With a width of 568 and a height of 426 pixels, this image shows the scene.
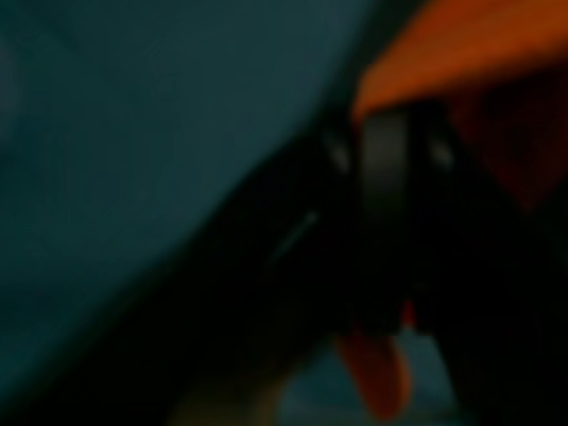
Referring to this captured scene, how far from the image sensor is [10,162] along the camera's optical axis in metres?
0.202

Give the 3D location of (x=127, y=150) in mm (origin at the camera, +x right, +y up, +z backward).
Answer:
(-46, 19, -186)

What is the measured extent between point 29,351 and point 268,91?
0.386 ft

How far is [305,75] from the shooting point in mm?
162

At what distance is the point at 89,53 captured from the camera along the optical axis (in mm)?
186

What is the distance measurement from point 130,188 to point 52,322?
0.053m

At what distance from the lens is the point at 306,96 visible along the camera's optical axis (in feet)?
0.534

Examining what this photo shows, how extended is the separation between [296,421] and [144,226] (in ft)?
0.244

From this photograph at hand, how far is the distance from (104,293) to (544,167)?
0.138 meters

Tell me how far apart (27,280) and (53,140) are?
4.7cm

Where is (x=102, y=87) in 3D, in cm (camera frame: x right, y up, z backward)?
(-5.4, 3.9, -18.6)

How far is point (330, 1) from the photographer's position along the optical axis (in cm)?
15.7

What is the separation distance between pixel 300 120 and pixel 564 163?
0.073 m

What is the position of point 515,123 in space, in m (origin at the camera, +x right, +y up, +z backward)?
(0.057, 0.022, -0.135)

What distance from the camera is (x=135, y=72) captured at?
0.595 ft

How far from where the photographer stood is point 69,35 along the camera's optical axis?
188mm

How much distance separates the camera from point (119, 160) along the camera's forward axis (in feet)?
0.614

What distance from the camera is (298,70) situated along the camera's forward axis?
0.163m
